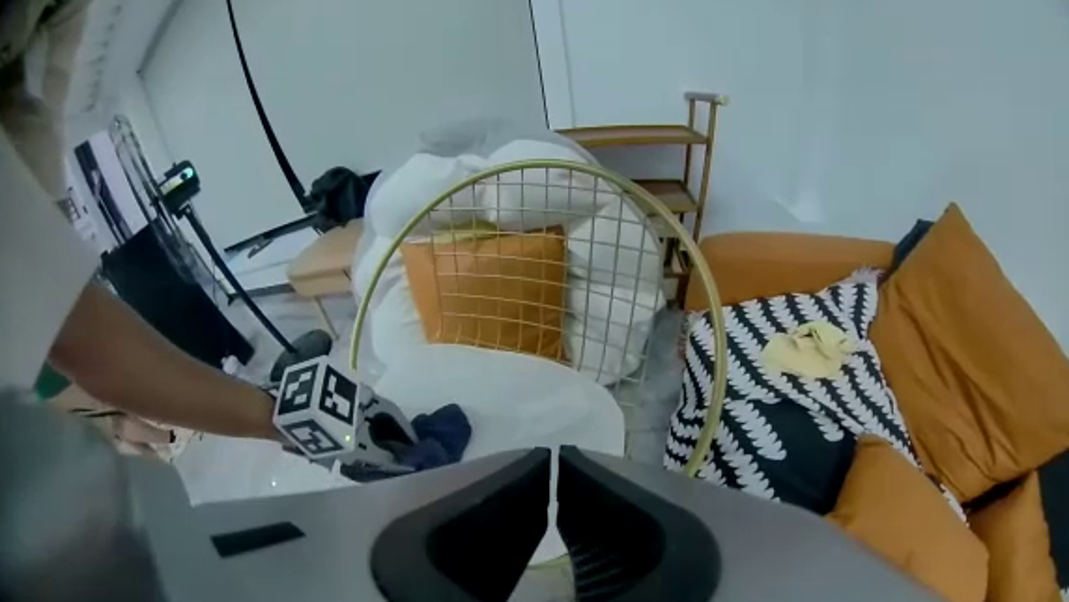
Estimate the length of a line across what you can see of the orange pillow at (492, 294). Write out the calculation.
Real size ≈ 39.2 cm
Endpoints: (412, 294), (565, 294)
Size in the image = 565 - 412 = 153 px
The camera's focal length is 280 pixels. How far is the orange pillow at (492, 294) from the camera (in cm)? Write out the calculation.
Distance from the camera = focal length · real size / size in the image = 280 · 39.2 / 153 = 71.7 cm
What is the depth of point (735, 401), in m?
0.462
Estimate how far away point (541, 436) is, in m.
0.376
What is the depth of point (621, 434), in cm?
35.5
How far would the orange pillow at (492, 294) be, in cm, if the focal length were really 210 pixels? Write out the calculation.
Distance from the camera = focal length · real size / size in the image = 210 · 39.2 / 153 = 53.8 cm
